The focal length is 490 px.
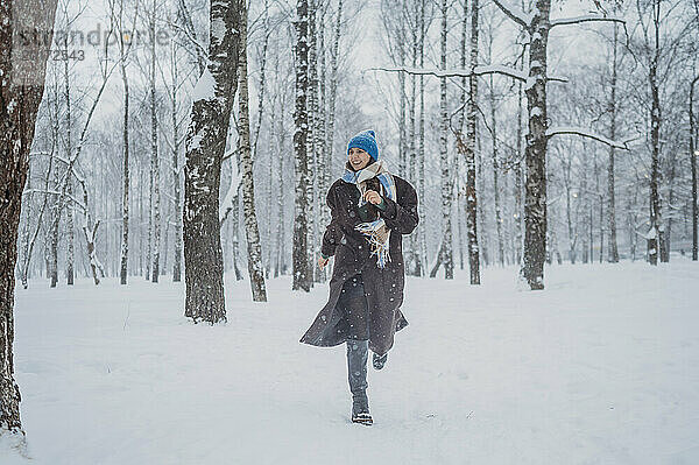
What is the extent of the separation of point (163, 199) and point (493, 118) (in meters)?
32.6

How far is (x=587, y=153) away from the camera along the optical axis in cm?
3434

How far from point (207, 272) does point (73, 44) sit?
14953 mm

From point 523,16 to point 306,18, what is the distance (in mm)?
4963

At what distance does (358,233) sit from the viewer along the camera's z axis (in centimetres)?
340

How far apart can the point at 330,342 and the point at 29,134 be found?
6.99ft

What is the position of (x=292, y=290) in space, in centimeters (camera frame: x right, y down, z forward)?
(-141, 145, 1234)

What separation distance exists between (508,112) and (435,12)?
1220 cm

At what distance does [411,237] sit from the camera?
2316cm

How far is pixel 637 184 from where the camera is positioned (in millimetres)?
33219

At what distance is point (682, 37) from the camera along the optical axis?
18.2 m

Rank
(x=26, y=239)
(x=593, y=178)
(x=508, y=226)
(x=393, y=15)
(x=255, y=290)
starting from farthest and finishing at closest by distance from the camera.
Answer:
(x=508, y=226) > (x=593, y=178) > (x=26, y=239) > (x=393, y=15) > (x=255, y=290)

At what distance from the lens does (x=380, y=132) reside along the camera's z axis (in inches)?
1294

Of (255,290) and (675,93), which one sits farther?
(675,93)

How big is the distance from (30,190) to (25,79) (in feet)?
50.8

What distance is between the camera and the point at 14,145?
2346 mm

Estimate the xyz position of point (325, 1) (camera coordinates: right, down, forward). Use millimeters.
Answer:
(-899, -8687, 18625)

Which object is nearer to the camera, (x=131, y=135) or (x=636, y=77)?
(x=636, y=77)

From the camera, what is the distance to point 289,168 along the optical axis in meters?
35.0

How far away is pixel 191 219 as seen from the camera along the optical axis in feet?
21.2

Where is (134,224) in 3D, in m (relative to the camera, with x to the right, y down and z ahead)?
(-21.61, -0.82, 49.72)

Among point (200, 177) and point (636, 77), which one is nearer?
point (200, 177)

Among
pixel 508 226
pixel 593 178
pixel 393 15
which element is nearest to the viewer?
pixel 393 15
